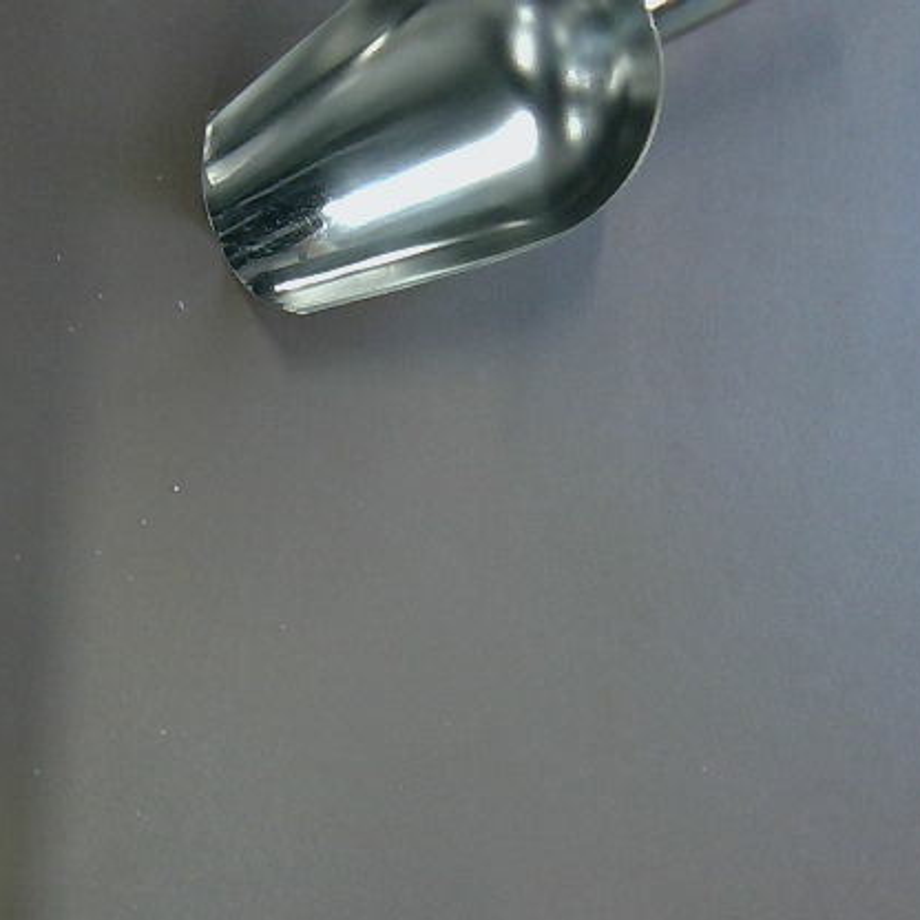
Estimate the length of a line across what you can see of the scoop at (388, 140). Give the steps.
Physical span ~ 14.7 cm
Edge pixels: (204, 191), (663, 66)
Span in pixels = sqrt((663 - 204)**2 + (191 - 66)**2) = 476 px
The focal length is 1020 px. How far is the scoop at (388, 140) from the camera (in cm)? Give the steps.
Distance = focal length * physical span / span in pixels = 1020 * 14.7 / 476 = 31.5 cm
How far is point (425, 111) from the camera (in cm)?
32.5
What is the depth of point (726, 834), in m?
0.381
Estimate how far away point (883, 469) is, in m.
0.372
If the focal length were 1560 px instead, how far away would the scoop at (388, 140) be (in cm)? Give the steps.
Distance = focal length * physical span / span in pixels = 1560 * 14.7 / 476 = 48.2 cm
